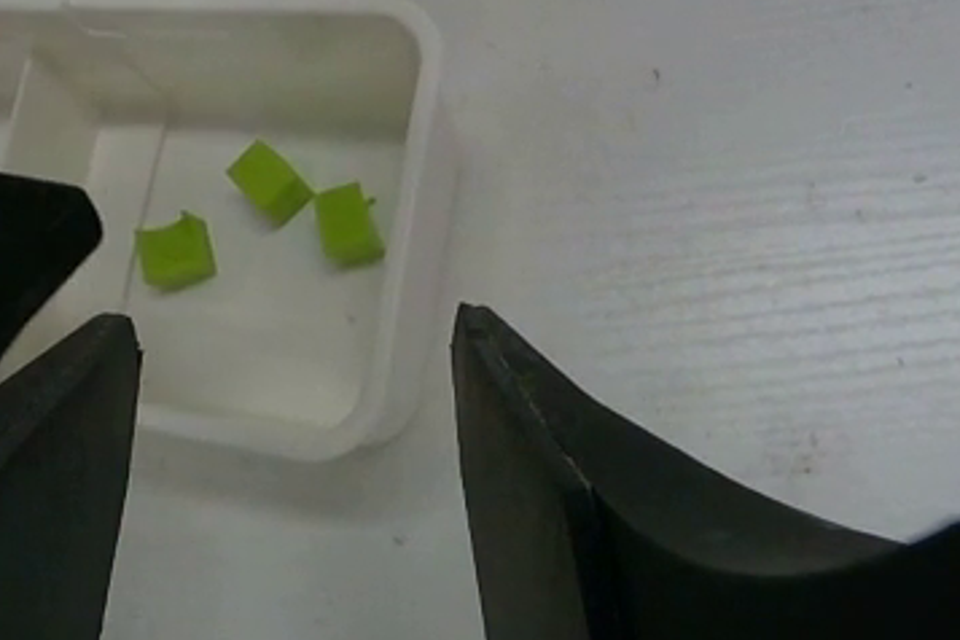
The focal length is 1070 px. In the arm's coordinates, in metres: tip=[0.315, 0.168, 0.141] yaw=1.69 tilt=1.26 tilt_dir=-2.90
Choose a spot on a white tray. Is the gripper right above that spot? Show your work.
White tray: at (125, 95)
Spot straight below the gripper: (493, 441)
Gap right in the picture ≈ -0.094 m
Gap up in the picture ≈ 0.098 m
Picture right, in the arm's axes = (cos(yaw), sin(yaw)) = (cos(1.69), sin(1.69)) = (-0.119, 0.993)
Picture up, in the arm's axes = (-sin(yaw), cos(yaw)) = (-0.993, -0.119)
Move = gap right * picture right + gap up * picture up = -0.094 * (-0.119, 0.993) + 0.098 * (-0.993, -0.119) = (-0.086, -0.105) m
Goal = tip + move = (0.315, 0.168) + (-0.086, -0.105) = (0.229, 0.063) m
Length of the move = sqrt((-0.086)^2 + (-0.105)^2) = 0.136 m
Lined up (within 0.02 m)? 0.136 >= 0.02, so no
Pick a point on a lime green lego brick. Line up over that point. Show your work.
Lime green lego brick: at (267, 181)
Spot straight below the gripper: (493, 441)
Gap right in the picture ≈ -0.051 m
Gap up in the picture ≈ 0.067 m
Picture right, in the arm's axes = (cos(yaw), sin(yaw)) = (cos(1.69), sin(1.69)) = (-0.119, 0.993)
Picture up, in the arm's axes = (-sin(yaw), cos(yaw)) = (-0.993, -0.119)
Move = gap right * picture right + gap up * picture up = -0.051 * (-0.119, 0.993) + 0.067 * (-0.993, -0.119) = (-0.060, -0.059) m
Goal = tip + move = (0.315, 0.168) + (-0.060, -0.059) = (0.255, 0.109) m
Length of the move = sqrt((-0.060)^2 + (-0.059)^2) = 0.084 m
Lined up before moving (within 0.02 m)? 0.084 >= 0.02, so no
